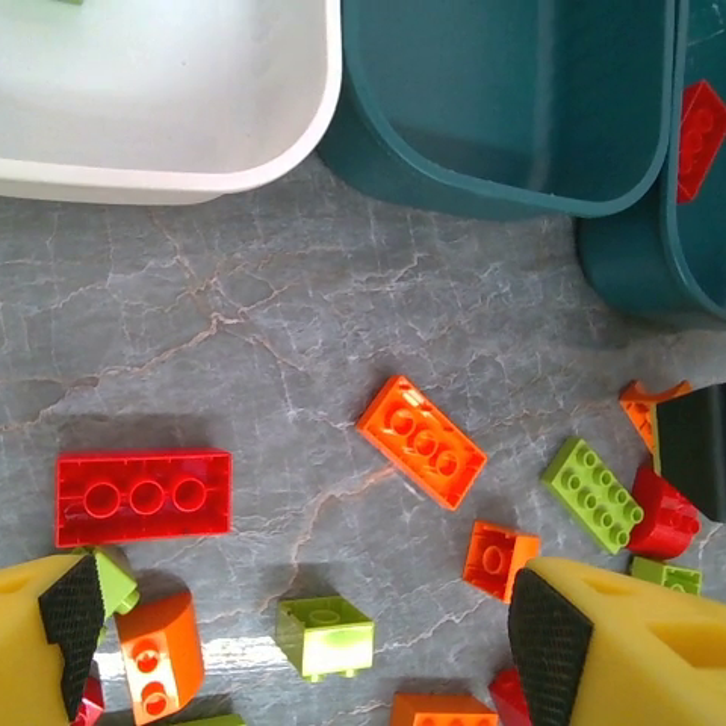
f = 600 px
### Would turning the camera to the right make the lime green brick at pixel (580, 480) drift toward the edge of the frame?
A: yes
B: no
B

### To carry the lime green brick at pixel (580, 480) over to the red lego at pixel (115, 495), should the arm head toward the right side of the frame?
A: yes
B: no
B

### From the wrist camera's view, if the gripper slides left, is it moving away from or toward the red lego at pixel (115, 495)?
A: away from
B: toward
B

